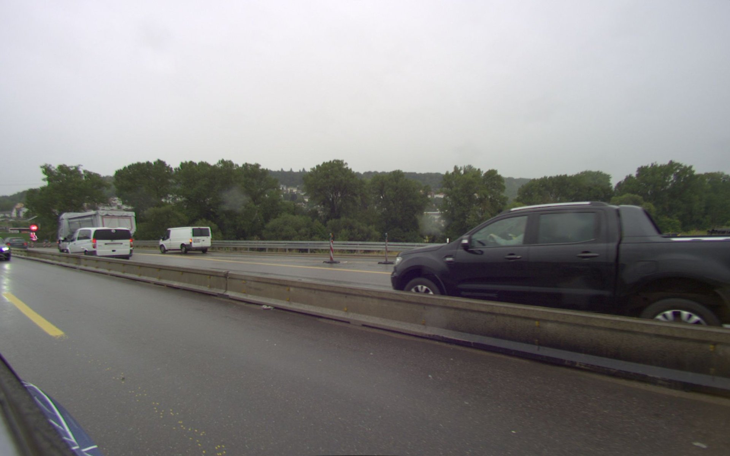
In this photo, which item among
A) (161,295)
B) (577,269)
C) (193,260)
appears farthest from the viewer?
(193,260)

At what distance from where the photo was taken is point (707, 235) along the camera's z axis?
3.94m

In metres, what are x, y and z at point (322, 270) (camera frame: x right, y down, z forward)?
(-1.52, 1.79, 15.92)

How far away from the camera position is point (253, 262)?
879 inches

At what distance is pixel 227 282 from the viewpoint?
8.57 m

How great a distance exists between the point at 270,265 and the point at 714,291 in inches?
662

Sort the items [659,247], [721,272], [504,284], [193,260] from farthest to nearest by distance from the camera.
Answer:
[193,260] > [504,284] > [659,247] > [721,272]

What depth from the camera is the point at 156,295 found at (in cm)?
1079

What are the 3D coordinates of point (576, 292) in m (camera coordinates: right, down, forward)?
(2.65, 0.79, 4.64)

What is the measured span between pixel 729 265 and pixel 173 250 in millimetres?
31895

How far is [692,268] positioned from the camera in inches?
158

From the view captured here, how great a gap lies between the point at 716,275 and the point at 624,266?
30.9 inches

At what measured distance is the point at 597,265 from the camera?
4.57 m

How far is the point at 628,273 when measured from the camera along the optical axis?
432 centimetres

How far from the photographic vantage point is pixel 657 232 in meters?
4.20

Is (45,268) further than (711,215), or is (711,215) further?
(45,268)

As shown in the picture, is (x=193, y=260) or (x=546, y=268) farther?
(x=193, y=260)

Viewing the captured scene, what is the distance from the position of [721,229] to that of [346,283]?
8644 millimetres

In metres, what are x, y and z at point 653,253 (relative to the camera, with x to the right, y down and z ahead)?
(3.25, 0.28, 4.20)

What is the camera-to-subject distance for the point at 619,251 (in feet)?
14.5

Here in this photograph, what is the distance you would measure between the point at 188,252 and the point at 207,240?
5.36 ft

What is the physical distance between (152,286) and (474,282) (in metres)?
9.37

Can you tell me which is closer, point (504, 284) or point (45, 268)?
point (504, 284)
